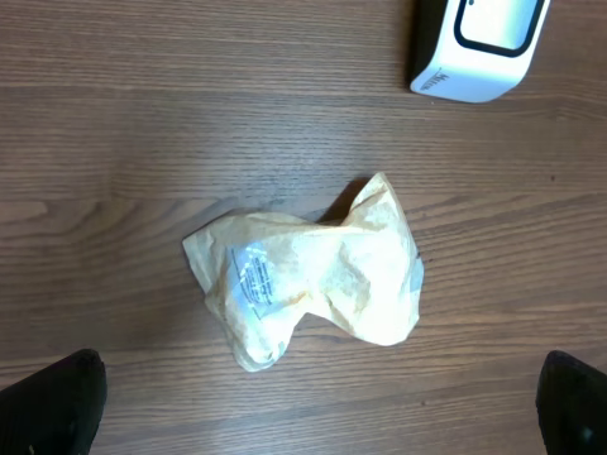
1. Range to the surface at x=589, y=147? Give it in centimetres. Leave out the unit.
43
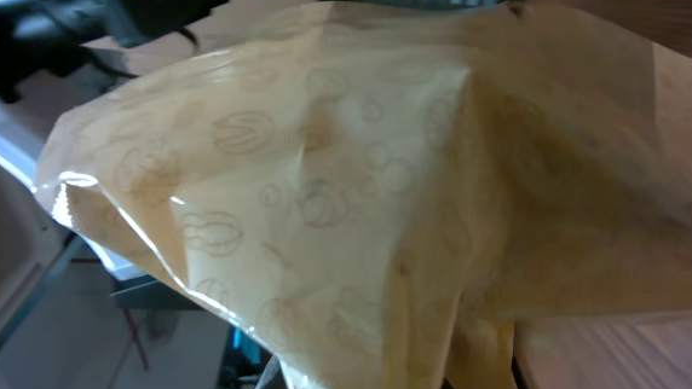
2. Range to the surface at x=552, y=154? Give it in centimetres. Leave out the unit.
8
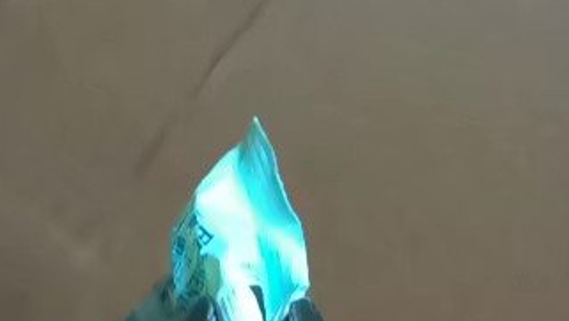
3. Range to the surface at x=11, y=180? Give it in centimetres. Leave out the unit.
31
